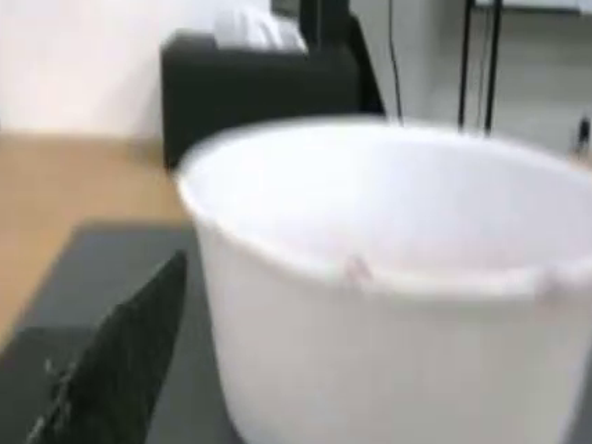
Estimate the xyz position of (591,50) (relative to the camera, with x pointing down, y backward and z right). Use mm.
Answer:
(-622, -3120, 1419)

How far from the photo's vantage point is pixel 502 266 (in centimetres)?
41.6

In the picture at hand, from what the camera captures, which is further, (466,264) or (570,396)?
(466,264)

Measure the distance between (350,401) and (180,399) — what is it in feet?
0.440

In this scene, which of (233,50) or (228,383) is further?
(233,50)

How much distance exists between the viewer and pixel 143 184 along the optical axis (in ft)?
2.334

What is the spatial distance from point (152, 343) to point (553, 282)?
0.625 feet

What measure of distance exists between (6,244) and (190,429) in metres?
0.285

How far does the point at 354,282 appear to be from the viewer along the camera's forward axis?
0.257 meters

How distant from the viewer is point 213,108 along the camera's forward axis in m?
0.738

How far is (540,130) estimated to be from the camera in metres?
3.187

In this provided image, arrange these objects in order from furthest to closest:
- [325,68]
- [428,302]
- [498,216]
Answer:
[325,68] > [498,216] > [428,302]

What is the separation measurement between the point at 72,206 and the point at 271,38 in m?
0.256

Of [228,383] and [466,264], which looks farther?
[466,264]

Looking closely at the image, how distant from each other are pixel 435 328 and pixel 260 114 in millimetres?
497

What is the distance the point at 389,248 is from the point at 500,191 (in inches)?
3.15

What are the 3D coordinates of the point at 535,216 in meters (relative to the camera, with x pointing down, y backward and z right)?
(-0.003, -0.400, 0.148)

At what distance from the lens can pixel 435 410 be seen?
0.931ft

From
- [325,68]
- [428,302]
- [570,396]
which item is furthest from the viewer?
[325,68]

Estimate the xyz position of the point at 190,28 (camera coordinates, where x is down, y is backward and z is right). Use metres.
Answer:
(-0.172, -0.849, -0.122)

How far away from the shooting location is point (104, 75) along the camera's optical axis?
0.858 m

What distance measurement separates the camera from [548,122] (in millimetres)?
3196

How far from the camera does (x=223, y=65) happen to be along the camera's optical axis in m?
0.728
